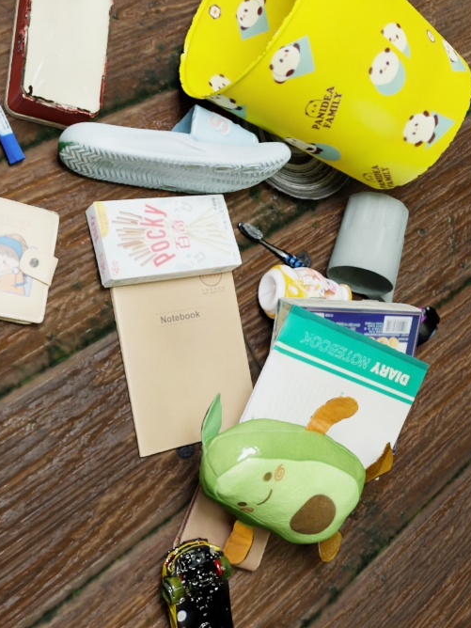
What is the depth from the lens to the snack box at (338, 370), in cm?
98.8
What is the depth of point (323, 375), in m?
0.949
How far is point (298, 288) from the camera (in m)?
0.971
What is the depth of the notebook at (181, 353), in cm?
93.4
